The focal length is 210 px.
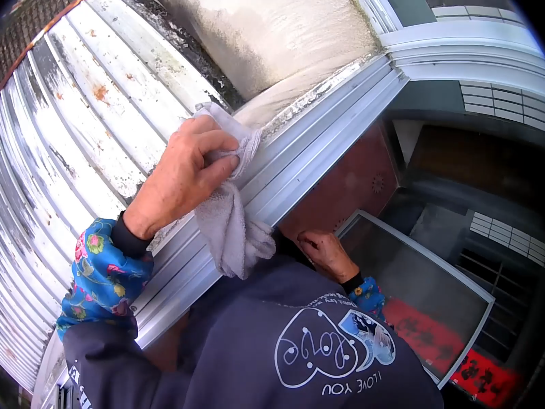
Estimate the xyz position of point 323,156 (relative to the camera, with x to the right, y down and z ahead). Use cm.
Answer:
(8.6, -8.0, 34.2)

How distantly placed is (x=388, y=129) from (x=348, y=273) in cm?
162.6

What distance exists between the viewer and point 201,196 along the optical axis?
20.1 centimetres

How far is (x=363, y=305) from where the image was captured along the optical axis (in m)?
0.35

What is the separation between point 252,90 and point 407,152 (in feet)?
5.00

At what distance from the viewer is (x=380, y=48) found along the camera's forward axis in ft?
1.24

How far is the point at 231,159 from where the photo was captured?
23.4cm

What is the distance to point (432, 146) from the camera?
54.37 inches

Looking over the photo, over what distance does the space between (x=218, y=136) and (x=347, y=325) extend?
255mm

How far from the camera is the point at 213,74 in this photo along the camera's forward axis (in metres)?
1.13

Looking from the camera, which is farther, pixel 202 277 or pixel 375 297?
pixel 375 297

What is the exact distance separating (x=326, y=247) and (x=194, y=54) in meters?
1.39

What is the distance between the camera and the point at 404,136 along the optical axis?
5.042ft

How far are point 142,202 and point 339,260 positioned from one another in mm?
356

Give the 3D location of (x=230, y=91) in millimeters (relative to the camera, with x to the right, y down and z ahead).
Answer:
(-265, -736, 1215)

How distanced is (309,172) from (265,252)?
5.69 inches

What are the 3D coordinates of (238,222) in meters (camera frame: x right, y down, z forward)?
(-0.043, 0.022, 0.258)

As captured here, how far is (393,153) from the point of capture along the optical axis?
5.427ft

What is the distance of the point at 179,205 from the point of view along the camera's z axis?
0.19m

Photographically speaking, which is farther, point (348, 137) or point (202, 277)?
point (348, 137)
